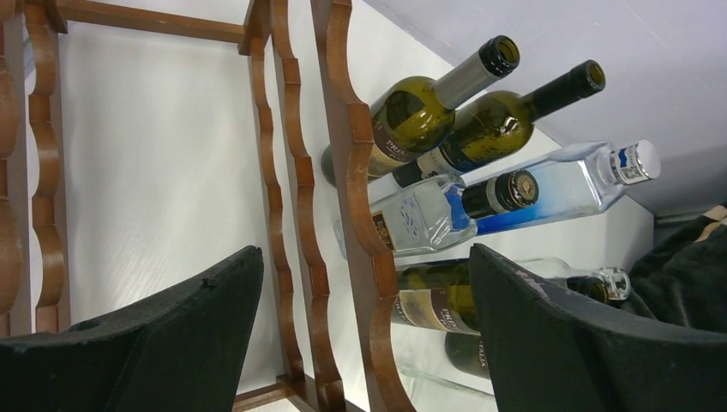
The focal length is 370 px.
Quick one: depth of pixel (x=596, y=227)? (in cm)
76.2
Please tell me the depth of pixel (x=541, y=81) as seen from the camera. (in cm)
65.1
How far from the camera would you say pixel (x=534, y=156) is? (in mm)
719
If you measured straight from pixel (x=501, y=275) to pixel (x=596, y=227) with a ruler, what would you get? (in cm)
78.0
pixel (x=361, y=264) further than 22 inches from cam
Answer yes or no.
no
